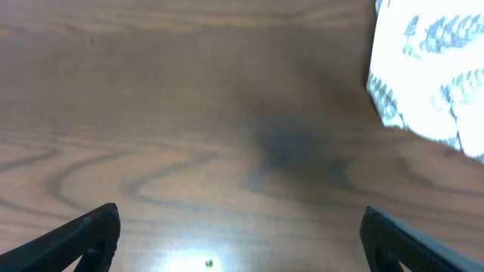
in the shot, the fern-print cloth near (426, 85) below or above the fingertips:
above
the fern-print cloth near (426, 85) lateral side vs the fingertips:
right
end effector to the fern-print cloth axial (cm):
17.7
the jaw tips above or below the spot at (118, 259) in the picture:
above
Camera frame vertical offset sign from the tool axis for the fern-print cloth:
up
